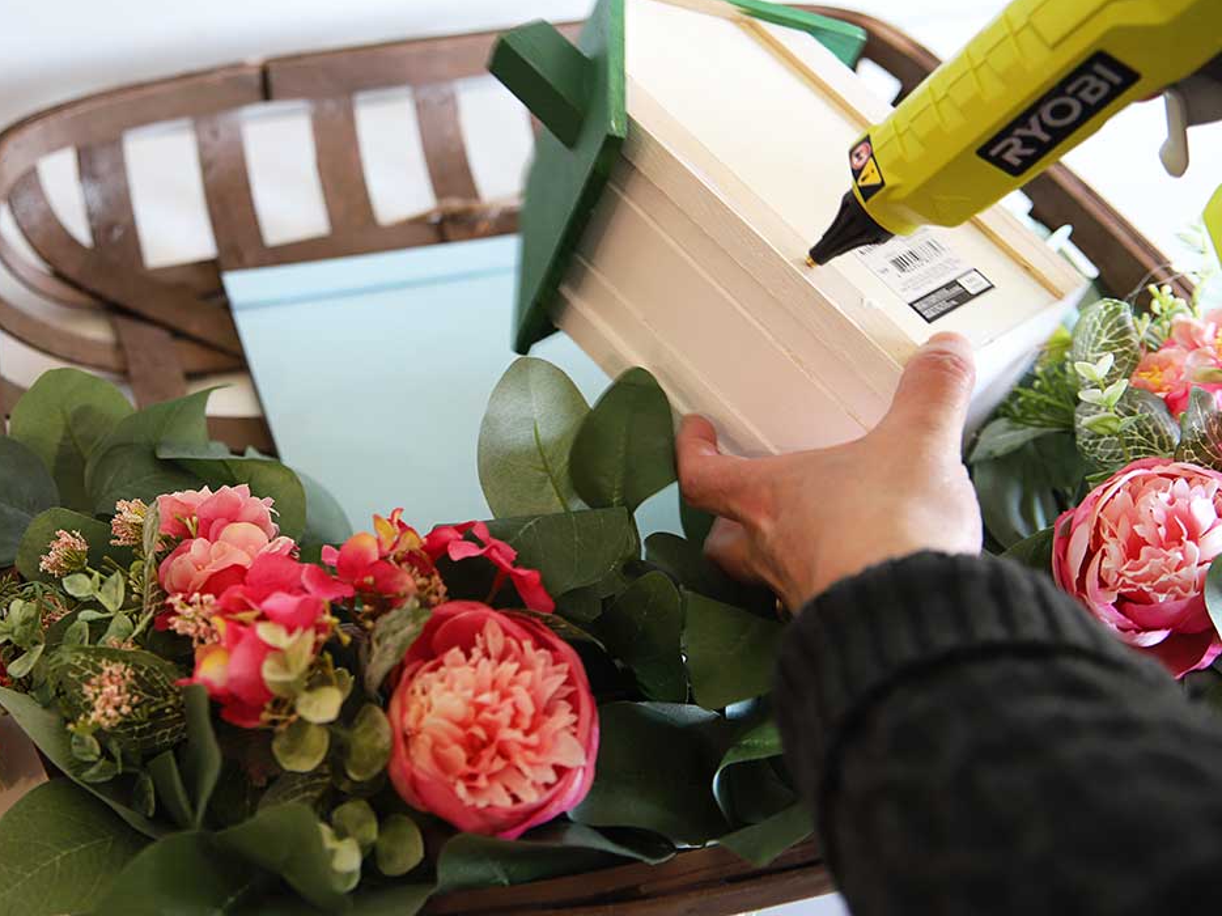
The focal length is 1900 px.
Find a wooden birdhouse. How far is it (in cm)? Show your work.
Position in the image: (741, 217)
Opposite edges: (500, 43), (995, 402)
Size in pixels = √((995 − 500)² + (402 − 43)²) = 611 px
Physical size ≈ 21.6 cm
Depth = focal length × physical size ÷ size in pixels = 1900 × 21.6 ÷ 611 = 67.2 cm
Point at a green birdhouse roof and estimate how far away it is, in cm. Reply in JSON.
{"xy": [594, 121], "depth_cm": 67.3}
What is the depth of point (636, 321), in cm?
70.0
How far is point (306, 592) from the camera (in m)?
0.55
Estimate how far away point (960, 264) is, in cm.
66.5
